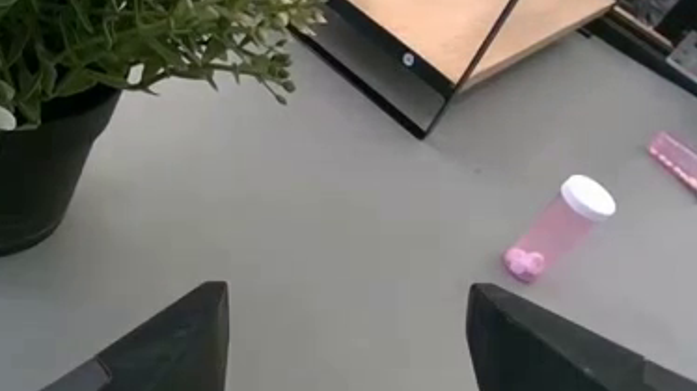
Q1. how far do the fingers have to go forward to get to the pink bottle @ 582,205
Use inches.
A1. Looks like 7.1 inches.

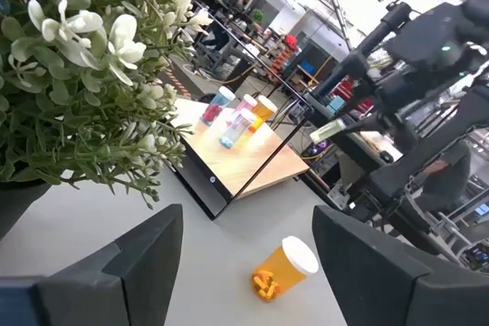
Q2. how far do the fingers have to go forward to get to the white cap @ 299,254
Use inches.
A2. Looks like 5.9 inches.

